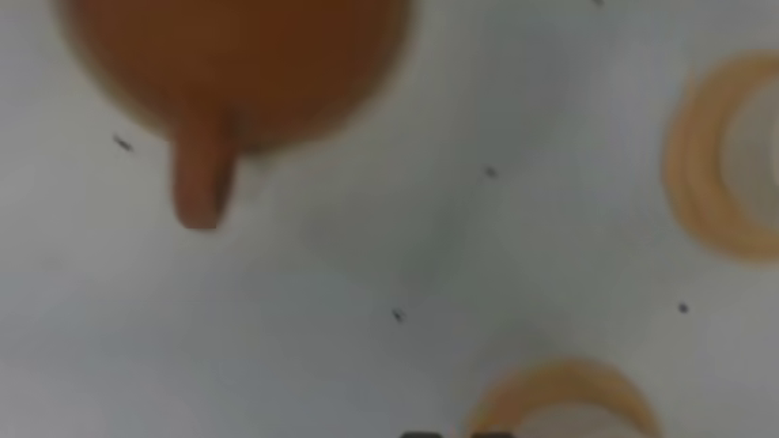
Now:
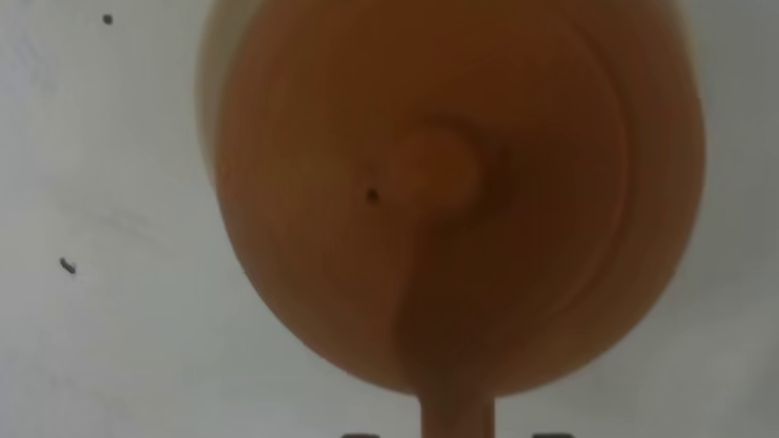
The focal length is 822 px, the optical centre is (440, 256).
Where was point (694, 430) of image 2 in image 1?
[377, 274]
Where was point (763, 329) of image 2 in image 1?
[437, 210]
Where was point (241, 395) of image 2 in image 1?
[26, 165]
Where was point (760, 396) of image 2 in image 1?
[427, 258]
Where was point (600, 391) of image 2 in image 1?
[316, 229]
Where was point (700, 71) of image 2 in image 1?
[428, 19]
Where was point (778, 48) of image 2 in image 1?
[478, 19]
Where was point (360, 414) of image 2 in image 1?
[124, 204]
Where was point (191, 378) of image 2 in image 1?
out of view
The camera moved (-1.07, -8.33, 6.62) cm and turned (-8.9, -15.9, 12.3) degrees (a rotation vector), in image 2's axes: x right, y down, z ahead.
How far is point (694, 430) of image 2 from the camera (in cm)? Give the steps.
In image 1: (377, 274)
Lens distortion: small
Without the rotation = (377, 274) rotated by (8.9, 15.9, -12.3) degrees = (598, 133)
Disparity in y = 133 − 430 = -297 px
Pixels from centre = 133 − 256 = -123 px
Depth = (focal length × move down − pixels from centre × move ahead) / disparity = (822 × (-8.33) − (-123) × 6.62) / (-297) = (-6847.26 − (-814.26)) / (-297) = -6033 / (-297) = 20.3 cm
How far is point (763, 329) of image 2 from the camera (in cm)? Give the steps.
In image 1: (437, 210)
Lens distortion: small
Without the rotation = (437, 210) rotated by (8.9, 15.9, -12.3) degrees = (647, 52)
Disparity in y = 52 − 329 = -277 px
Pixels from centre = 52 − 256 = -204 px
Depth = (focal length × move down − pixels from centre × move ahead) / disparity = (822 × (-8.33) − (-204) × 6.62) / (-277) = (-6847.26 − (-1350.48)) / (-277) = -5496.78 / (-277) = 19.8 cm
